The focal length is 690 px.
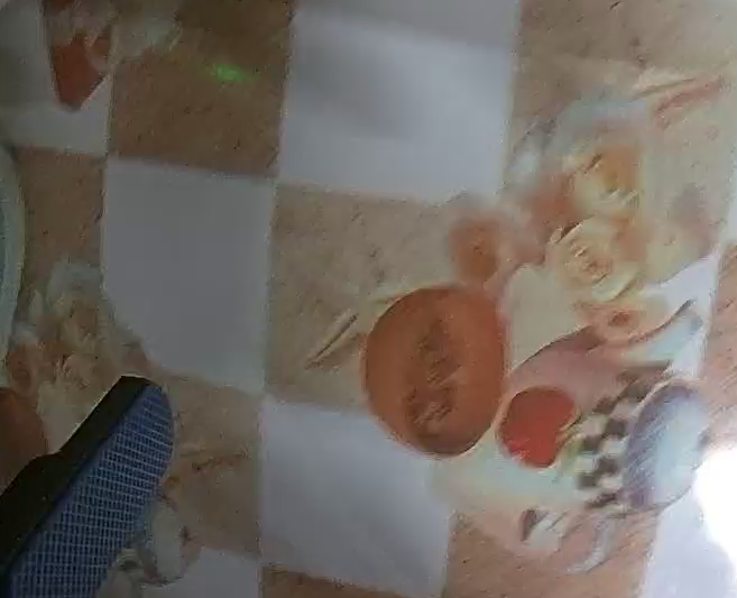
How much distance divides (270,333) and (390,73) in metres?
0.107

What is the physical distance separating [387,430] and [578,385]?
0.073 meters

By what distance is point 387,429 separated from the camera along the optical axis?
0.859ft

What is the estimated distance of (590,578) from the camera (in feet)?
0.846

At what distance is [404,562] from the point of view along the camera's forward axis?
0.906 ft

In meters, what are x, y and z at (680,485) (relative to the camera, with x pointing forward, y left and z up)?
(0.239, -0.116, -0.075)

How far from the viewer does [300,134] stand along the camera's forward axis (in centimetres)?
24.3

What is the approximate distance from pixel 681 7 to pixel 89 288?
258 millimetres

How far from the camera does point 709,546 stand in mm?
242

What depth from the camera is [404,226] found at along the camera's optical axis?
0.241 metres

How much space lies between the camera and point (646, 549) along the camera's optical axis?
0.816 feet

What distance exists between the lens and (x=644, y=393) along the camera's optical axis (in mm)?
234

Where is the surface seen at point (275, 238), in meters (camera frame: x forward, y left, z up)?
(0.254, 0.035, 0.022)

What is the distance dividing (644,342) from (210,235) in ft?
0.542

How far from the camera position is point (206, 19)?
9.51 inches

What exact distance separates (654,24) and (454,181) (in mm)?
88

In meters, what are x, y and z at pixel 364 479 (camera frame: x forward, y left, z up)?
(0.270, 0.003, -0.072)

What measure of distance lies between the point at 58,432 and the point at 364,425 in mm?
155
